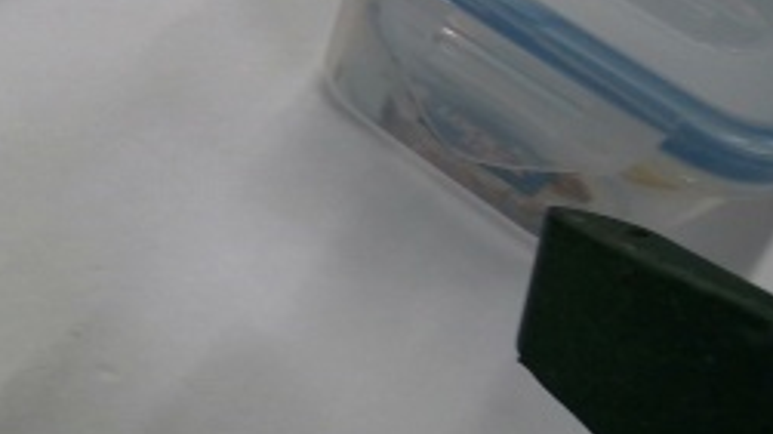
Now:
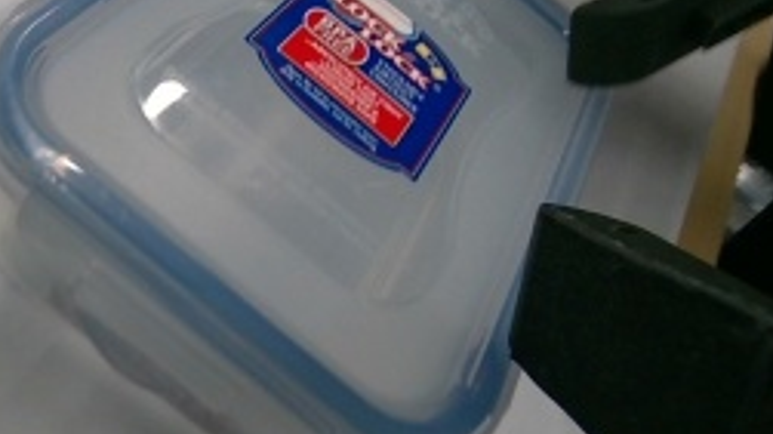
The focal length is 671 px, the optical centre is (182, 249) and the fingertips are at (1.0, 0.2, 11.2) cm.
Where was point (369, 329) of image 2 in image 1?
[712, 65]
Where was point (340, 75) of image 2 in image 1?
out of view
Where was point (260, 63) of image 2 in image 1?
out of view
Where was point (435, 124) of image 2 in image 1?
out of view
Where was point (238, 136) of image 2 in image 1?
out of view
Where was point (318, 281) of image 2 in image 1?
[656, 29]
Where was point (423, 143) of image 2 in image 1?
out of view
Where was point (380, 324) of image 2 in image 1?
[727, 62]
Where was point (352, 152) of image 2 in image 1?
out of view
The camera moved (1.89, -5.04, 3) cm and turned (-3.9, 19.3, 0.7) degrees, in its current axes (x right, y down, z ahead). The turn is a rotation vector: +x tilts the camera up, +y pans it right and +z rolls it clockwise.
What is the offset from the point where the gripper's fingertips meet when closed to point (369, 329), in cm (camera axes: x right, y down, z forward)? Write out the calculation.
In image 1: (712, 65)
Lens distortion: small
Without the rotation = (712, 65) rotated by (3.9, -19.3, -0.7) degrees = (417, 47)
Parallax in y = 47 - 329 = -282 px
Pixels from centre = 47 - 249 = -202 px
Depth = (focal length · move down - pixels from centre · move ahead) / parallax = (671 · (-5.04) - (-202) · 3) / (-282) = (-3381.84 - (-606)) / (-282) = -2775.84 / (-282) = 9.8 cm
Right of the camera = (x - centre x) · depth / focal length = (369 - 182) · 9.8 / 671 = 2.7 cm
Down from the camera = (y - centre y) · depth / focal length = (329 - 249) · 9.8 / 671 = 1.2 cm
Offset = (right, down, depth) - fingertips = (2.7, 1.2, 9.8) - (1.0, 0.2, 11.2) = (1.7, 1.0, -1.4) cm
Between the fingers? yes
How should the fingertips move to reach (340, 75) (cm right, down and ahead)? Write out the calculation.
In image 1: out of view, so can't triangulate
Depth by eye ≈ 11.6 cm
Right of the camera = (x - centre x) · depth / focal length = (340 - 182) · 11.6 / 671 = 2.7 cm
Down from the camera = (y - centre y) · depth / focal length = (75 - 249) · 11.6 / 671 = -3.0 cm
Offset = (right, down, depth) - fingertips = (2.7, -3.0, 11.6) - (1.0, 0.2, 11.2) = (1.7, -3.2, 0.4) cm
Between the fingers? no
